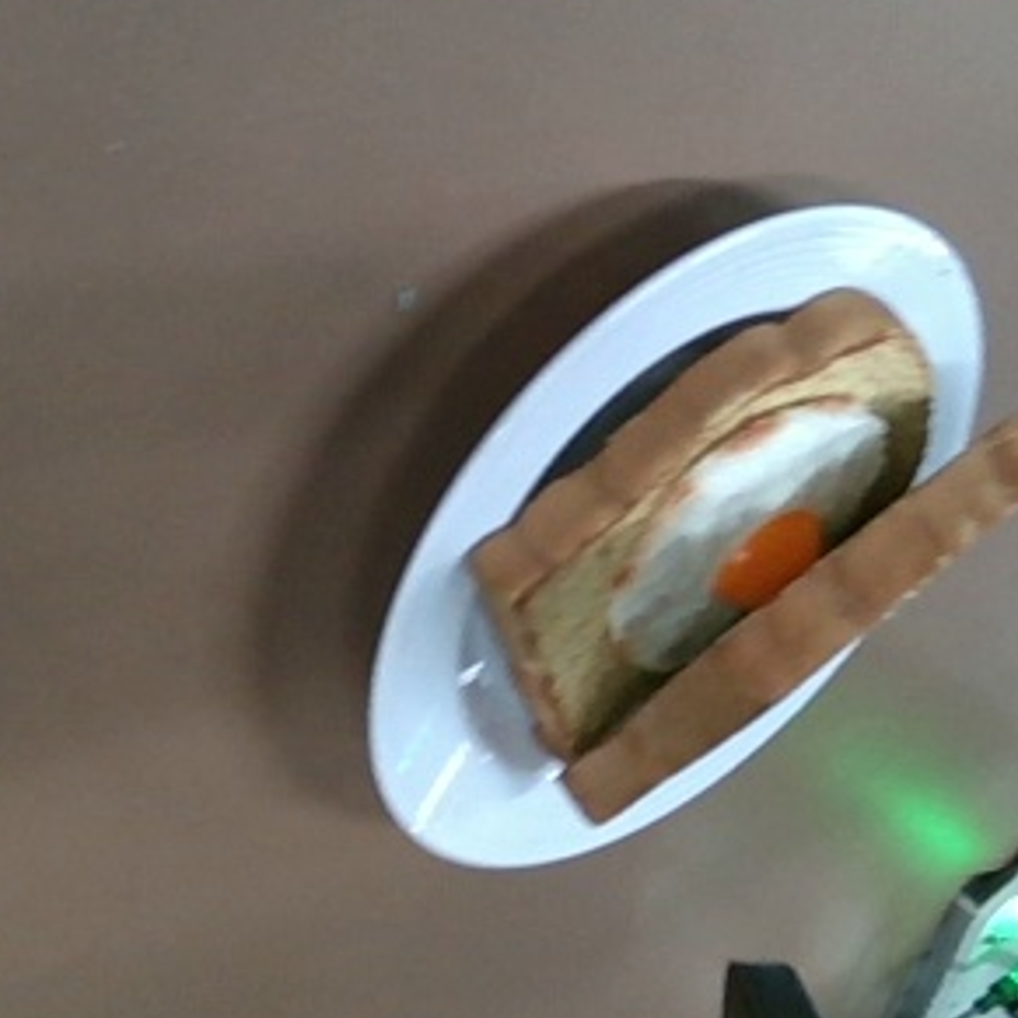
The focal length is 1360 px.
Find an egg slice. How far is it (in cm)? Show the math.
Pixel: (813, 456)
Opposite edges: (613, 623), (874, 417)
Size in pixels = sqrt((874 - 613)^2 + (623 - 417)^2) = 333 px
Actual size: about 8.6 cm
Distance = focal length * actual size / size in pixels = 1360 * 8.6 / 333 = 35.1 cm
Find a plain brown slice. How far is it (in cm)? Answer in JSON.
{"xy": [767, 655], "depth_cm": 31.5}
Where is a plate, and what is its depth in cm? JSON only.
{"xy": [463, 778], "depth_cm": 38.1}
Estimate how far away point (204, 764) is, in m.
0.36
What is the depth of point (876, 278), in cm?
35.3
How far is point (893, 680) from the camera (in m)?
0.58
